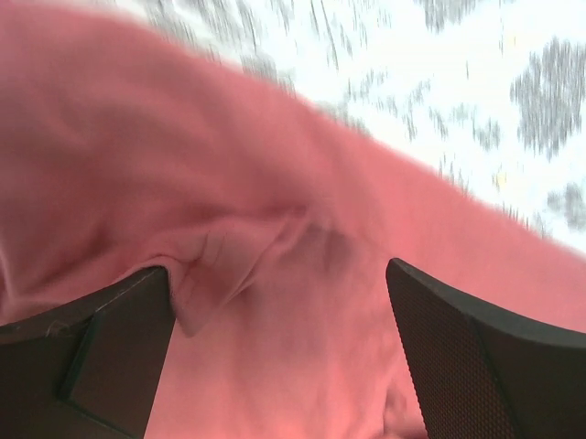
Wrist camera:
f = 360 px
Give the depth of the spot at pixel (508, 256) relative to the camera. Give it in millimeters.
210 millimeters
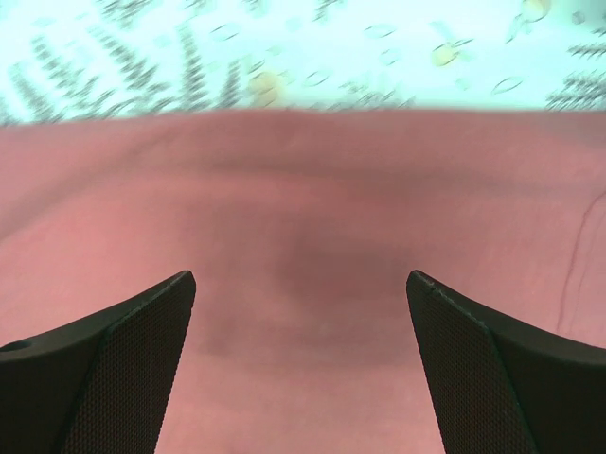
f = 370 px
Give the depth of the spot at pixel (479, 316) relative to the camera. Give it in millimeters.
96 millimeters
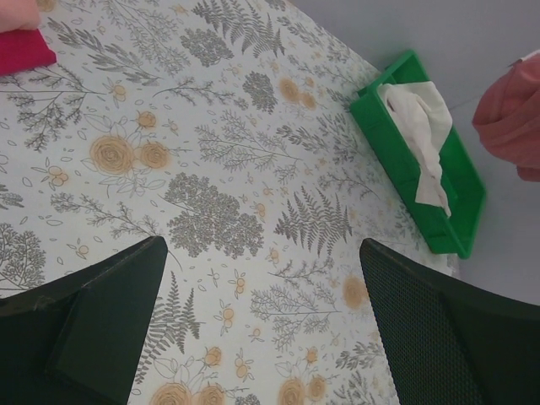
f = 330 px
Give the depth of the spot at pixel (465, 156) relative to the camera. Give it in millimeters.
729 millimeters
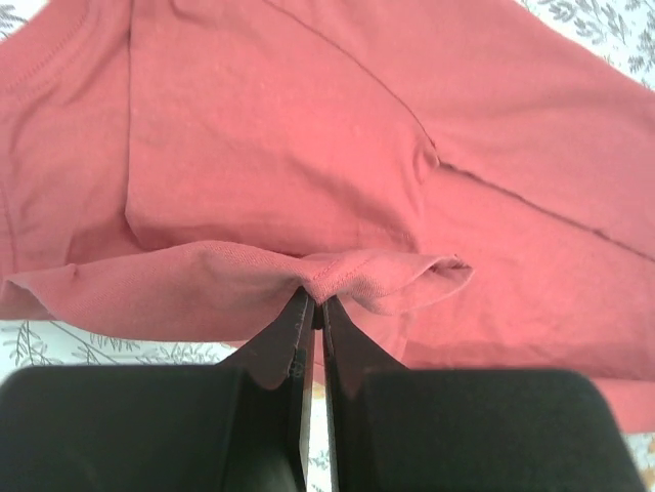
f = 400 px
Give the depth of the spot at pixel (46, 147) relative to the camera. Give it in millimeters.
222 millimeters
